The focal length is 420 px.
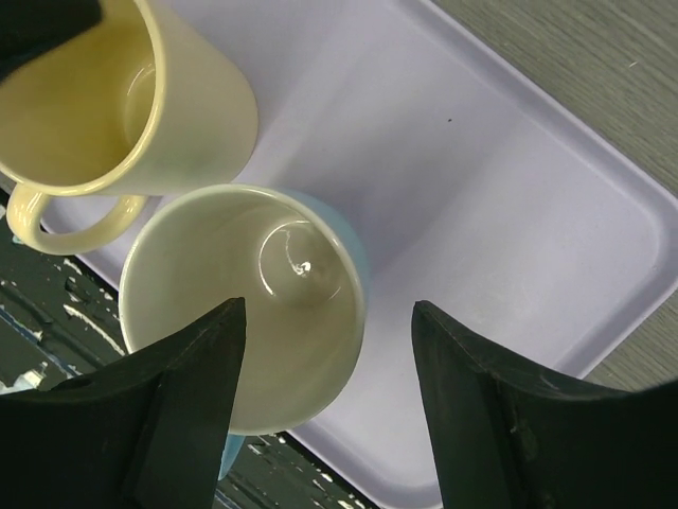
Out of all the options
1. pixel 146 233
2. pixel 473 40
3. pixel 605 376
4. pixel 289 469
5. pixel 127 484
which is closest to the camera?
pixel 127 484

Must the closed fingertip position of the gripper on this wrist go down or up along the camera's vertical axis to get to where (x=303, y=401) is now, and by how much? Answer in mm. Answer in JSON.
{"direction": "down", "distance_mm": 30}

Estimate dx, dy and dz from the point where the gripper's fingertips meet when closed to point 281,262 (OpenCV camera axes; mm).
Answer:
(-26, -16, 77)

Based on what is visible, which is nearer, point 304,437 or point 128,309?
point 128,309

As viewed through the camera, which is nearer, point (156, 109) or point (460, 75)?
point (156, 109)

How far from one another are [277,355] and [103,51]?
15.9 cm

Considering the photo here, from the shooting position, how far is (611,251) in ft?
0.680

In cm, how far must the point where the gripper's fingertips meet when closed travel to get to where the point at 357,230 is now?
8.4

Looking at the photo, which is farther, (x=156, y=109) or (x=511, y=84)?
(x=511, y=84)

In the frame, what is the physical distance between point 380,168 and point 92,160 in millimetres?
140

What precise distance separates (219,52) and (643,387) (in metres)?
0.282

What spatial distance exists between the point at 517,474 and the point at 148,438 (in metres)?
0.063

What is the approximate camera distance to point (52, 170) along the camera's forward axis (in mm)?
161

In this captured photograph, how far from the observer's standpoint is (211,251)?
0.585 ft

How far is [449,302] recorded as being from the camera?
0.735ft

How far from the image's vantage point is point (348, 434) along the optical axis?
246 millimetres

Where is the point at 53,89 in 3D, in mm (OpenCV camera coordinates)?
(-120, -72, 176)

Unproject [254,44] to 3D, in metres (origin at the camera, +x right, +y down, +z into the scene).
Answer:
(-0.042, -0.114, 0.219)

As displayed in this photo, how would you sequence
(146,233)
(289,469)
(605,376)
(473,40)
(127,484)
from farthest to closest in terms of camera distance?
(289,469)
(605,376)
(473,40)
(146,233)
(127,484)

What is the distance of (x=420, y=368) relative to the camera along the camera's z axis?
138 millimetres

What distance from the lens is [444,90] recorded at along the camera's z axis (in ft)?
0.683

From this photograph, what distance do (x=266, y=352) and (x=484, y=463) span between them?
11.9cm

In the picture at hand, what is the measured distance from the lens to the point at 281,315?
220 mm

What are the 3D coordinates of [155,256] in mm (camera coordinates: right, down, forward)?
(-60, -1, 140)

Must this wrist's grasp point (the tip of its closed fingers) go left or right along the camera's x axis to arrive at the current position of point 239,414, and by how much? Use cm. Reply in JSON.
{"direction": "left", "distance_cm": 3.0}

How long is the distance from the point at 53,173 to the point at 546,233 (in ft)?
0.733

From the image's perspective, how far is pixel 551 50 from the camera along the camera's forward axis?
0.658 ft
